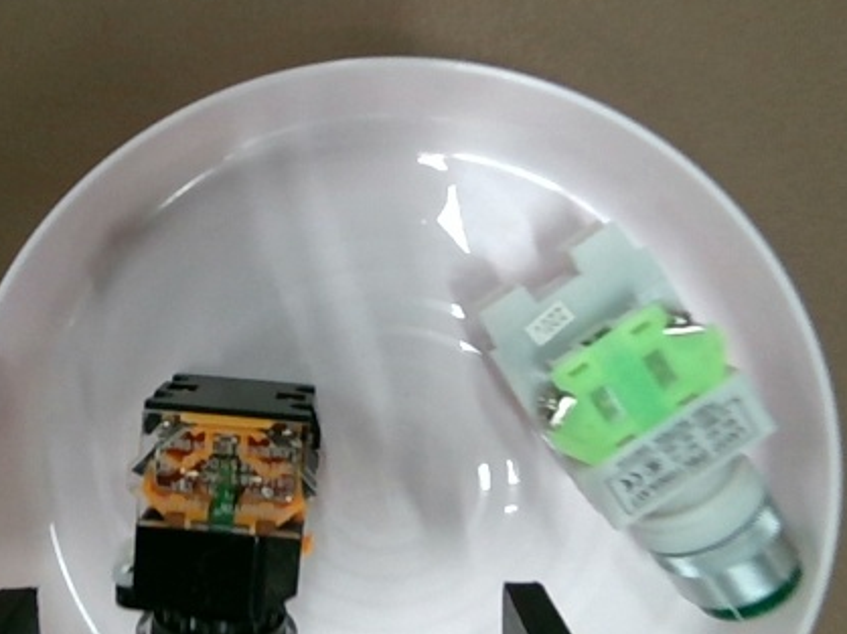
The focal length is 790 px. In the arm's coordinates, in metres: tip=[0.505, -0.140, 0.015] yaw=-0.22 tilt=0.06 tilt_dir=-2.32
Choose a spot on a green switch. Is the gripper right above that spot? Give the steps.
Green switch: at (643, 412)
Spot straight below the gripper: (271, 598)
Error right in the image ≈ 0.070 m
Error up in the image ≈ 0.042 m
Image right, in the arm's axes = (cos(yaw), sin(yaw)) = (cos(-0.22), sin(-0.22)) = (0.976, -0.218)
Image up, in the arm's axes = (-sin(yaw), cos(yaw)) = (0.218, 0.976)
Move = error right × image right + error up × image up = 0.070 × (0.976, -0.218) + 0.042 × (0.218, 0.976) = (0.077, 0.026) m
New position = tip + move = (0.505, -0.140) + (0.077, 0.026) = (0.582, -0.114) m
Distance to move = √(0.077² + 0.026²) = 0.081 m
Lined up (within 0.02 m)? 0.081 ≥ 0.02, so no
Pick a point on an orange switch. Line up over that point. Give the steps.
Orange switch: at (217, 533)
Spot straight below the gripper: (271, 598)
Error right in the image ≈ -0.009 m
Error up in the image ≈ 0.019 m
Image right, in the arm's axes = (cos(yaw), sin(yaw)) = (cos(-0.22), sin(-0.22)) = (0.976, -0.218)
Image up, in the arm's axes = (-sin(yaw), cos(yaw)) = (0.218, 0.976)
Move = error right × image right + error up × image up = -0.009 × (0.976, -0.218) + 0.019 × (0.218, 0.976) = (-0.005, 0.021) m
New position = tip + move = (0.505, -0.140) + (-0.005, 0.021) = (0.500, -0.119) m
Distance to move = √((-0.005)² + 0.021²) = 0.022 m
Already lined up (within 0.02 m)? 0.022 ≥ 0.02, so no
